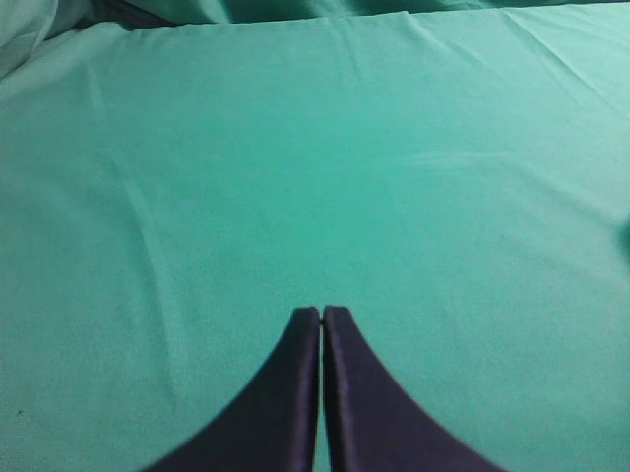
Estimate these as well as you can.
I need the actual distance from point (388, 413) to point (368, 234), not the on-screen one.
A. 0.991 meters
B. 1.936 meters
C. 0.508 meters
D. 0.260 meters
D. 0.260 meters

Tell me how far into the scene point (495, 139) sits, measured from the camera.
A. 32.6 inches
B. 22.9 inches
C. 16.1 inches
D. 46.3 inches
C. 16.1 inches

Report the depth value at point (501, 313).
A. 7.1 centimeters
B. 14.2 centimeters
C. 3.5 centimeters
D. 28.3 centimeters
D. 28.3 centimeters

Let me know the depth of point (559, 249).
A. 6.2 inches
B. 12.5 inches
B. 12.5 inches

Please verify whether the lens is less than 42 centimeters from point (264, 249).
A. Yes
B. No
A. Yes

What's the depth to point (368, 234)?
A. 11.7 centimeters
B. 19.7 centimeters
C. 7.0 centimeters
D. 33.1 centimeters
D. 33.1 centimeters

